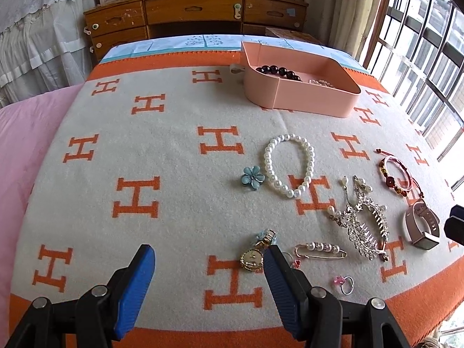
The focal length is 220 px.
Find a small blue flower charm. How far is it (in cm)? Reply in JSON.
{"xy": [253, 177], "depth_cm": 19.8}
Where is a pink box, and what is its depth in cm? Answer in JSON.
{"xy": [267, 90], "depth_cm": 24.2}
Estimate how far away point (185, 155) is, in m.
0.225
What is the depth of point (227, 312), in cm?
14.8
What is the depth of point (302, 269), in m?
0.162
